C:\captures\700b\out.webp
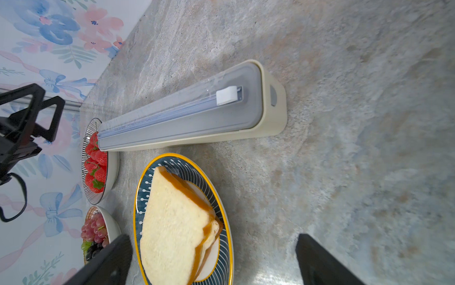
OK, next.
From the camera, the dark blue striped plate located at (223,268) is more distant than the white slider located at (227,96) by 1.8 in.
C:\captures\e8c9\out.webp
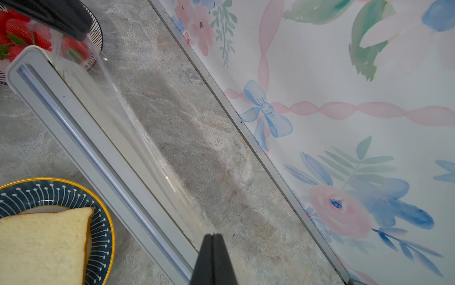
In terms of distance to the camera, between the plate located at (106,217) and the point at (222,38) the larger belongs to the point at (222,38).
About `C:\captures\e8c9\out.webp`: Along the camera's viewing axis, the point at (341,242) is 18.2 in out.
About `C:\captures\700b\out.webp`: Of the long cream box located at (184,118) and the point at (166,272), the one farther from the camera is the point at (166,272).
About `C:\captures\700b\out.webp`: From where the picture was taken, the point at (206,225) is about 7.6 in away.
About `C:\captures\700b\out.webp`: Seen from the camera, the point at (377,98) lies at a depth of 5.6 in.
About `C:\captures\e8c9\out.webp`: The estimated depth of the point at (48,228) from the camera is 9.1 in.
